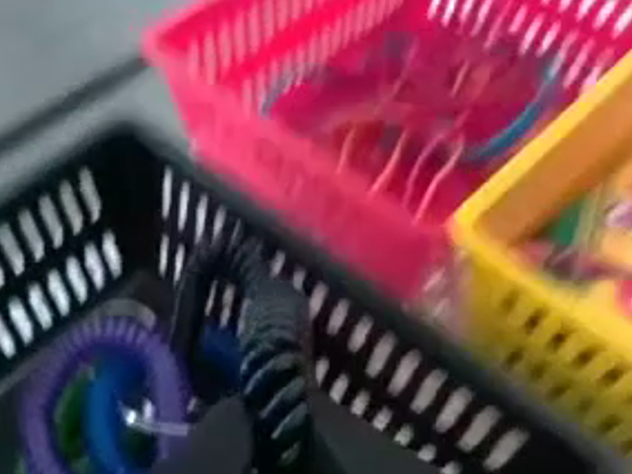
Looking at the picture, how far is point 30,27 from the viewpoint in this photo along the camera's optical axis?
1960 millimetres

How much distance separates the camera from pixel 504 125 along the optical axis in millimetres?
278

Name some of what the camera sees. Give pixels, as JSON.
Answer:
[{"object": "purple coiled ring", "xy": [105, 406]}, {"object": "dark ribbed ring", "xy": [272, 366]}]

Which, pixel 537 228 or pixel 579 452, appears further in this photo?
pixel 537 228

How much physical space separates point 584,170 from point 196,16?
4.83 inches

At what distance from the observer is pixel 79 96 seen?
1784 millimetres

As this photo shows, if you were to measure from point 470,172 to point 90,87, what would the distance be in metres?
1.702

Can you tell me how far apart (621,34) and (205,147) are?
0.501ft

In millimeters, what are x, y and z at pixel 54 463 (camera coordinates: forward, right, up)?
(170, -65, -57)

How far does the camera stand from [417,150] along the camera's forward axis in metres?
0.269

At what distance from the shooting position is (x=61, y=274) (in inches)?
7.87

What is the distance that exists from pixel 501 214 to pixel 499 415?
0.168ft

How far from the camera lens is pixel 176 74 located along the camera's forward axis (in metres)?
0.213

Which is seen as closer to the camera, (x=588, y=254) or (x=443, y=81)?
(x=588, y=254)

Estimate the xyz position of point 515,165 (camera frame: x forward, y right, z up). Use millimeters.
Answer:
(191, 49, 17)

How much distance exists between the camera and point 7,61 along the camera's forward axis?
1.865 m

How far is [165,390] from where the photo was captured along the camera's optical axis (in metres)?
0.175

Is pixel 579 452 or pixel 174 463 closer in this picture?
pixel 174 463
